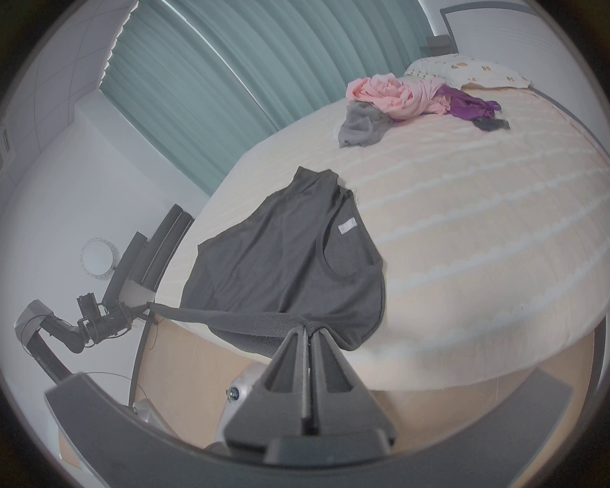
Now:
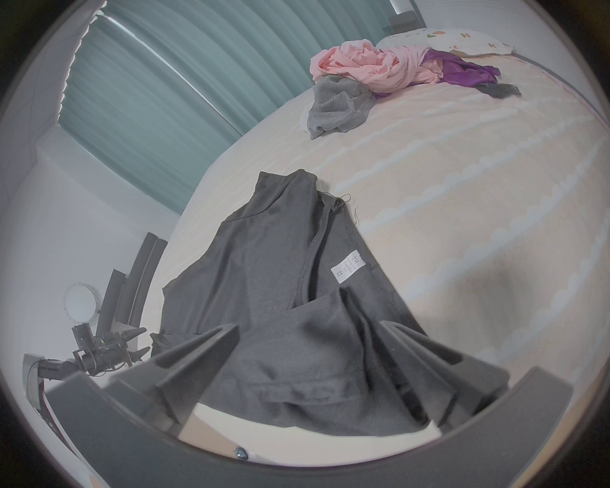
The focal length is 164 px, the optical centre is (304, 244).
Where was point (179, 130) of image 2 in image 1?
[219, 115]
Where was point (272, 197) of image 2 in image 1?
[307, 185]
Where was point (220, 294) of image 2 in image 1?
[259, 243]
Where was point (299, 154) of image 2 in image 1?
[329, 157]
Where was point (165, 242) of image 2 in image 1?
[189, 215]
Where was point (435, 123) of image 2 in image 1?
[425, 148]
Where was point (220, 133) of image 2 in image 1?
[257, 122]
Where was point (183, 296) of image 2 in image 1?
[221, 249]
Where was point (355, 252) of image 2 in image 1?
[353, 218]
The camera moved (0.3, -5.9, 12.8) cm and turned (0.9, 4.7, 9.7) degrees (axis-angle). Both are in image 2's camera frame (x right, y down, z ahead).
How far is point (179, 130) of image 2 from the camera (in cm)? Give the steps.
In image 1: (219, 115)
Lens distortion: too large to triangulate
Estimated depth ≈ 116.0 cm
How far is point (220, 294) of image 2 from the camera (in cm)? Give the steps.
In image 1: (259, 243)
Lens distortion: too large to triangulate
Estimated depth ≈ 24.6 cm
